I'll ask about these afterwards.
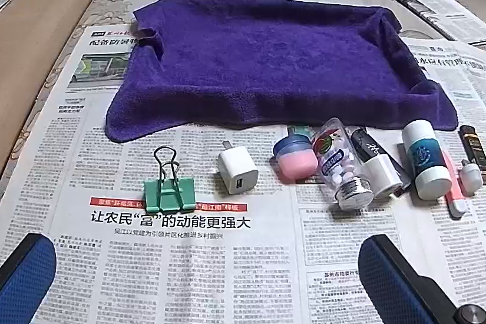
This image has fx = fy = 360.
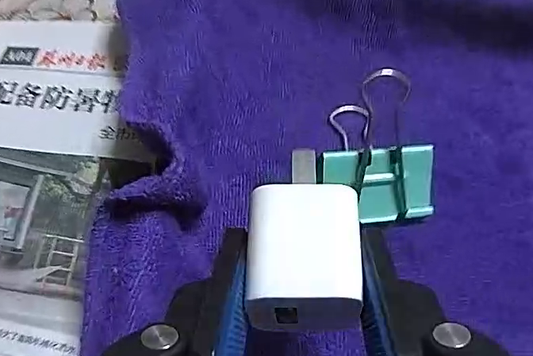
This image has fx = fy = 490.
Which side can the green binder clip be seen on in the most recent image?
right

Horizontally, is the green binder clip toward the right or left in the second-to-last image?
left

